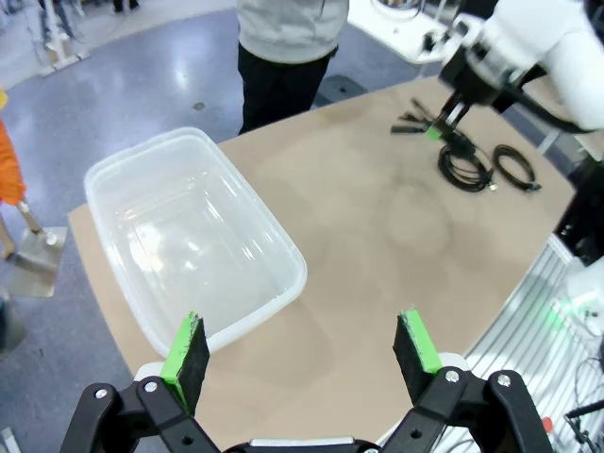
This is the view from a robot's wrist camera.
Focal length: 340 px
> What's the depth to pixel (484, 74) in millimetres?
The camera is 379 millimeters from pixel (484, 74).
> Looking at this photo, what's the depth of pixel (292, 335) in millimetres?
Close to 481 millimeters.
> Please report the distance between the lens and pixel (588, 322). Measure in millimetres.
681 millimeters.
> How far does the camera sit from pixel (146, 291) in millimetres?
Estimated at 466 millimeters.
